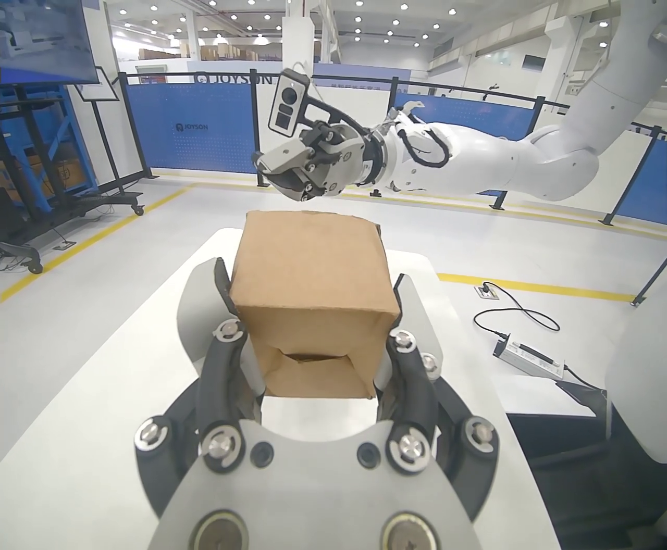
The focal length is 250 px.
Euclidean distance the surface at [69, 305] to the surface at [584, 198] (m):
5.20
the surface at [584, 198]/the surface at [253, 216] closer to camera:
surface at [253, 216]
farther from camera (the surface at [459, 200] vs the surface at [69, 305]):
surface at [459, 200]
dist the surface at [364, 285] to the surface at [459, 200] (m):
3.54
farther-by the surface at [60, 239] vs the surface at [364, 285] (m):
1.70
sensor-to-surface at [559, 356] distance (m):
1.19
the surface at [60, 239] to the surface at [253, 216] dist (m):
2.59
